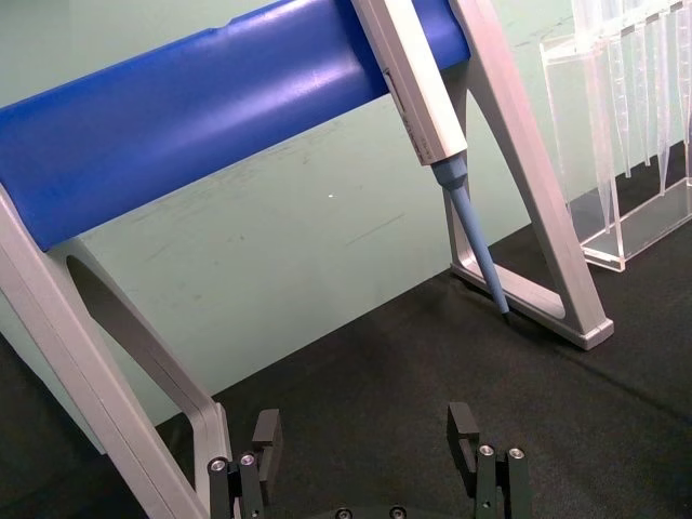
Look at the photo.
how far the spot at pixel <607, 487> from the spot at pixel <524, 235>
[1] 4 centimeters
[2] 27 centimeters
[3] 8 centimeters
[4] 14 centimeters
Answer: [2] 27 centimeters
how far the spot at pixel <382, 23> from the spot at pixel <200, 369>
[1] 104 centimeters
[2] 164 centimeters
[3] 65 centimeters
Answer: [3] 65 centimeters
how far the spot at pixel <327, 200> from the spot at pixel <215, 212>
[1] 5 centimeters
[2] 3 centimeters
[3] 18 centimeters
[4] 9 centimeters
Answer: [3] 18 centimeters
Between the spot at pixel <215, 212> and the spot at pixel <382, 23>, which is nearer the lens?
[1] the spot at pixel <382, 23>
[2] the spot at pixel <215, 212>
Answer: [1] the spot at pixel <382, 23>
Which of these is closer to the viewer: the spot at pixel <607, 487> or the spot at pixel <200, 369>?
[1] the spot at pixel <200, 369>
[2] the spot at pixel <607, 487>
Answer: [2] the spot at pixel <607, 487>
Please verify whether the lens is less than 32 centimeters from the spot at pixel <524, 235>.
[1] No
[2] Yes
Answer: [1] No
